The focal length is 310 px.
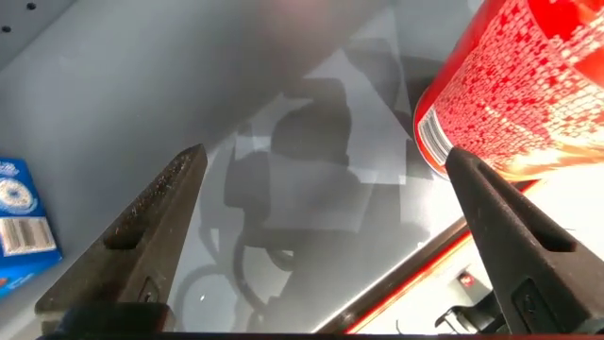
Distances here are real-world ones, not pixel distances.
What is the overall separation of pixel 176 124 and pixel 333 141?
0.100m

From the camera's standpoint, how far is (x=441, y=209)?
16.3cm

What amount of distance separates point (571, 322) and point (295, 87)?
0.516 ft

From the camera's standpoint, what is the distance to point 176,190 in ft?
0.328

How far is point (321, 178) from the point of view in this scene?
0.576 feet

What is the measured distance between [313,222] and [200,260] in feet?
0.236

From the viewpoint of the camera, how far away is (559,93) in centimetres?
7.4

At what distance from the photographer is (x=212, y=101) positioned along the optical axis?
19.3 cm

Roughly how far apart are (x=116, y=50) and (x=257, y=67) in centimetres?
10.3

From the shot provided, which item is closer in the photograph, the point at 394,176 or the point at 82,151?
the point at 394,176

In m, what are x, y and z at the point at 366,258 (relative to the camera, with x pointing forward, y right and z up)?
(0.167, 0.035, -0.045)

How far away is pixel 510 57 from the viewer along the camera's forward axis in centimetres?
8.1

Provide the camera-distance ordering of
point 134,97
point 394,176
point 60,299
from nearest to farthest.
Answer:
point 60,299, point 394,176, point 134,97

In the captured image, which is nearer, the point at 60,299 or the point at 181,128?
the point at 60,299

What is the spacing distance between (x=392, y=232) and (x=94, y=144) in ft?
0.651

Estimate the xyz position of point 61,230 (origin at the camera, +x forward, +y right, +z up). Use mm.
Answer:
(204, -160, -38)

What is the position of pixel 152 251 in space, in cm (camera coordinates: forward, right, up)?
(8.2, -4.0, -2.1)

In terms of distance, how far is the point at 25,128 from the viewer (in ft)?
0.712

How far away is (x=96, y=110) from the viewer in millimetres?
208

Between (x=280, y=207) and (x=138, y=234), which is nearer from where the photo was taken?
(x=138, y=234)

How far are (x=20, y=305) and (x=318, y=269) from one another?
20.2cm

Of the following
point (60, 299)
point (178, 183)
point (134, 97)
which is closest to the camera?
point (60, 299)

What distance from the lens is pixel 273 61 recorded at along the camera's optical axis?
0.188 meters
